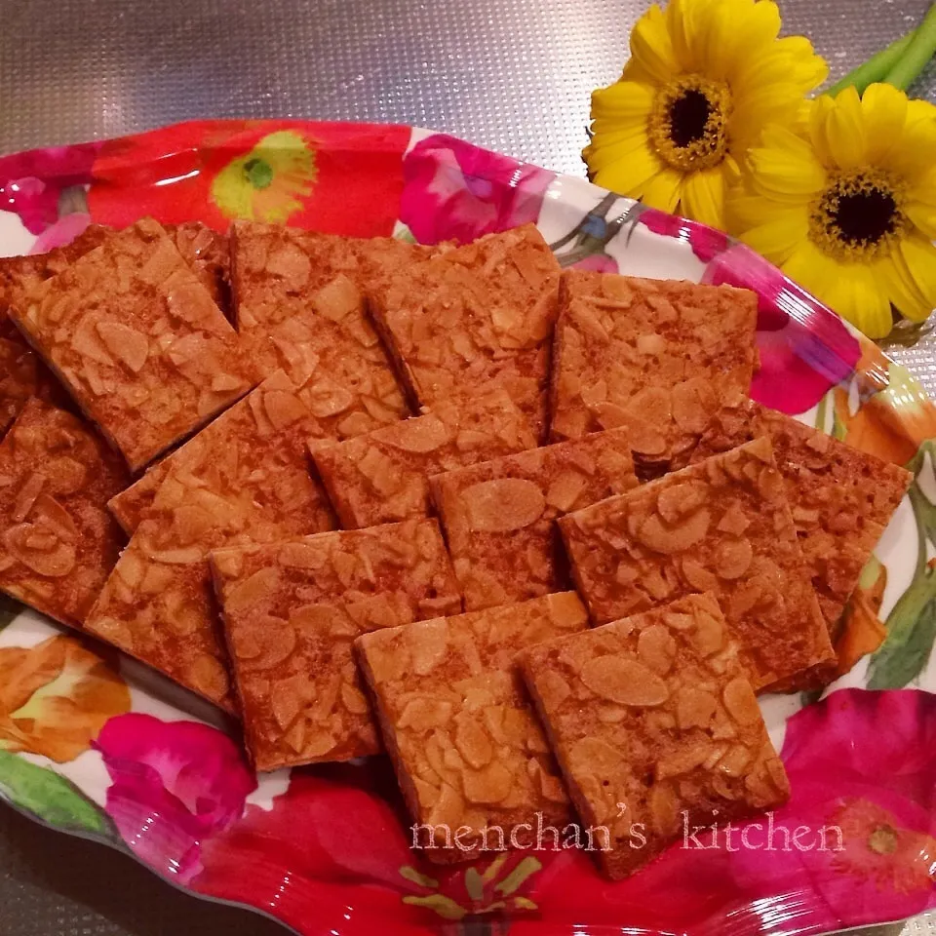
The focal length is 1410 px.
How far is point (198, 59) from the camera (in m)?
0.395
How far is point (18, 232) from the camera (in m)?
0.323
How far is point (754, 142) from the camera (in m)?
0.339
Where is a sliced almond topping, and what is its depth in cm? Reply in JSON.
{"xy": [624, 682], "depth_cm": 28.2}
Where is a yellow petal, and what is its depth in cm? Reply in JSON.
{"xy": [853, 295], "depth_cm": 34.1}
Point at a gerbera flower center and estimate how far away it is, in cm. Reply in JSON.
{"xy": [858, 215], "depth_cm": 33.8}
